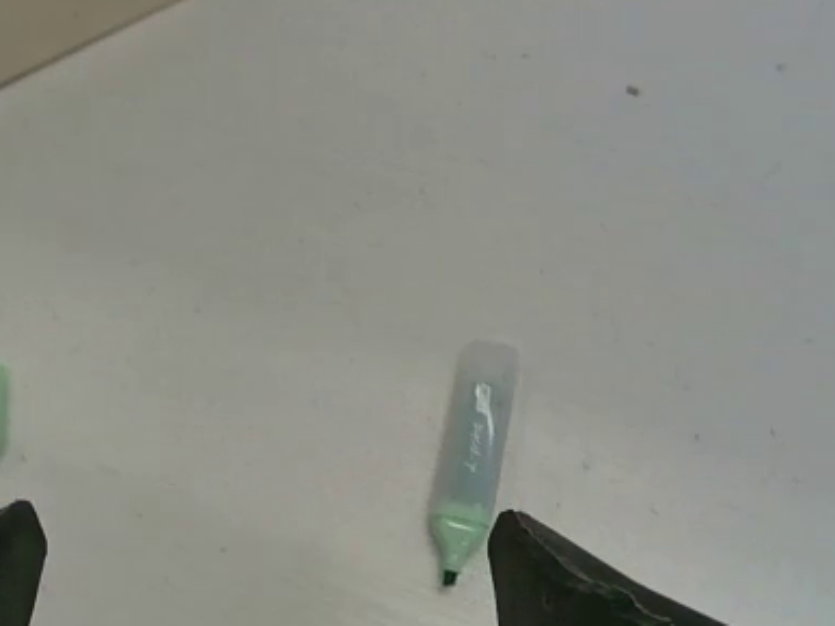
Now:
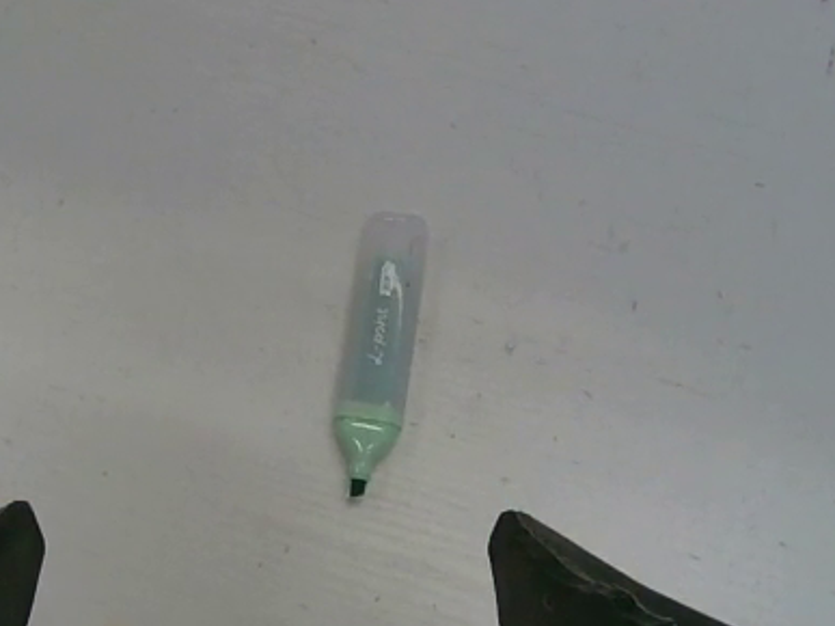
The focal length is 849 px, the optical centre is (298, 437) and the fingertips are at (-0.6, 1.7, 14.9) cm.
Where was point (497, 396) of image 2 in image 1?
[573, 507]
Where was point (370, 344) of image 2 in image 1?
[466, 453]
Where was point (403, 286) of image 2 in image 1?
[493, 406]
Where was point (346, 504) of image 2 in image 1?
[438, 592]
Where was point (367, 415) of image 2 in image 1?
[461, 515]
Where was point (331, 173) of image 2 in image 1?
[433, 304]
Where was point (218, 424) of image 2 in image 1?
[327, 513]
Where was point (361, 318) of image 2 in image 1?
[459, 430]
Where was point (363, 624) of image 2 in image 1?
out of view
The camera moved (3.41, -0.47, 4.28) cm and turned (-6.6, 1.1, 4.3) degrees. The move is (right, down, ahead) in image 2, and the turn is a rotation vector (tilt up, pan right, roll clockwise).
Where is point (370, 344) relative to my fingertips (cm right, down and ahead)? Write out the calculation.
Match in image 1: (466, 453)
Lens distortion: small
Corrected for the turn = (466, 453) rotated by (6.6, -1.1, -4.3) degrees = (447, 343)
Disparity in x = 447 - 370 = 77 px
Pixels from centre = 447 - 298 = 149 px
Depth = (focal length * move right - pixels from centre * move ahead) / disparity = (849 * 3.41 - 149 * 4.28) / 77 = (2895.09 - 637.72) / 77 = 2257.37 / 77 = 29.3 cm
Right of the camera = (x - centre x) * depth / focal length = (370 - 298) * 29.3 / 849 = 2.5 cm
Down from the camera = (y - centre y) * depth / focal length = (344 - 437) * 29.3 / 849 = -3.2 cm
Offset = (right, down, depth) - fingertips = (2.5, -3.2, 29.3) - (-0.6, 1.7, 14.9) = (3.1, -4.9, 14.4) cm
Is that point where the fingertips would close? no
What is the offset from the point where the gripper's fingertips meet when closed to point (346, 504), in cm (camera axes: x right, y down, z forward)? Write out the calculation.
Match in image 1: (438, 592)
Lens distortion: small
Corrected for the turn = (438, 592) rotated by (6.6, -1.1, -4.3) degrees = (427, 482)
Disparity in x = 427 - 346 = 81 px
Pixels from centre = 427 - 298 = 129 px
Depth = (focal length * move right - pixels from centre * move ahead) / disparity = (849 * 3.41 - 129 * 4.28) / 81 = (2895.09 - 552.12) / 81 = 2342.97 / 81 = 28.9 cm
Right of the camera = (x - centre x) * depth / focal length = (346 - 298) * 28.9 / 849 = 1.6 cm
Down from the camera = (y - centre y) * depth / focal length = (504 - 437) * 28.9 / 849 = 2.3 cm
Offset = (right, down, depth) - fingertips = (1.6, 2.3, 28.9) - (-0.6, 1.7, 14.9) = (2.2, 0.6, 14.0) cm
Is that point where the fingertips would close? no
